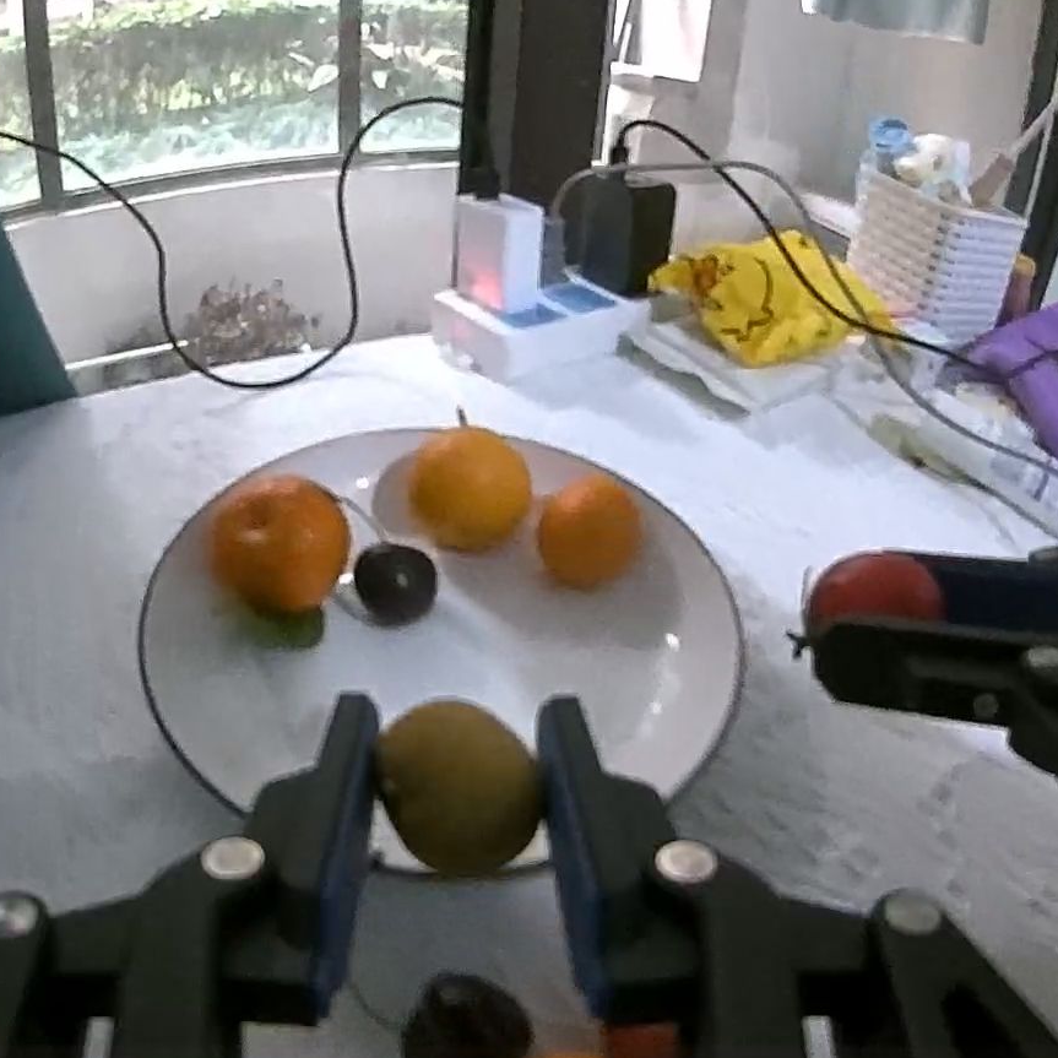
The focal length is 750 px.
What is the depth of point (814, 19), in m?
1.461
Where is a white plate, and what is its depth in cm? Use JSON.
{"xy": [685, 650], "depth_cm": 21.8}
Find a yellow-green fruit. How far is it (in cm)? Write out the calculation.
Pixel: (459, 787)
Edge pixels: (396, 832), (522, 741)
Span in the image = sqrt((522 - 396)**2 + (832 - 741)**2) = 155 px
Physical span ~ 2.3 cm
Distance from the camera = focal length * physical span / span in the image = 750 * 2.3 / 155 = 11.1 cm
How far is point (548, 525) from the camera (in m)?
0.245
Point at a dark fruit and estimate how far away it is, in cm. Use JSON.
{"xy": [465, 1030], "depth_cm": 12.7}
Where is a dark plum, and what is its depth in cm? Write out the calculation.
Pixel: (394, 582)
Edge pixels: (351, 583), (438, 583)
Span in the image = 438 - 351 = 87 px
Physical span ~ 2.6 cm
Distance from the camera = focal length * physical span / span in the image = 750 * 2.6 / 87 = 22.4 cm
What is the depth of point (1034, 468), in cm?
29.4
